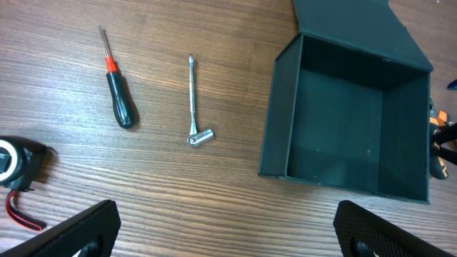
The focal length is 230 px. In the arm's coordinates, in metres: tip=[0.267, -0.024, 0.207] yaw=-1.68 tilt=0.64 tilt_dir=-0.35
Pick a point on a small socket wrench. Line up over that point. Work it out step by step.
Small socket wrench: at (197, 138)
Where the gripper would land: (198, 180)
Offset right in the picture ≈ -0.004 m
Offset up in the picture ≈ 0.055 m
Picture right, in the arm's axes = (cos(yaw), sin(yaw)) = (cos(-1.68), sin(-1.68)) = (-0.109, -0.994)
Picture up, in the arm's axes = (-sin(yaw), cos(yaw)) = (0.994, -0.109)
Move = offset right × picture right + offset up × picture up = -0.004 × (-0.109, -0.994) + 0.055 × (0.994, -0.109) = (0.055, -0.002) m
New position = tip + move = (0.267, -0.024) + (0.055, -0.002) = (0.322, -0.026) m
Distance to move = √(0.055² + (-0.002)²) = 0.055 m
Lined up before moving (within 0.02 m)? 0.055 ≥ 0.02, so no
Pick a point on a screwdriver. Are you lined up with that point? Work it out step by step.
Screwdriver: at (123, 103)
Where the gripper would land: (198, 180)
Offset right in the picture ≈ -0.099 m
Offset up in the picture ≈ 0.095 m
Picture right, in the arm's axes = (cos(yaw), sin(yaw)) = (cos(-1.68), sin(-1.68)) = (-0.109, -0.994)
Picture up, in the arm's axes = (-sin(yaw), cos(yaw)) = (0.994, -0.109)
Move = offset right × picture right + offset up × picture up = -0.099 × (-0.109, -0.994) + 0.095 × (0.994, -0.109) = (0.105, 0.088) m
New position = tip + move = (0.267, -0.024) + (0.105, 0.088) = (0.372, 0.064) m
Distance to move = √(0.105² + 0.088²) = 0.137 m
Lined up (within 0.02 m)? 0.137 ≥ 0.02, so no
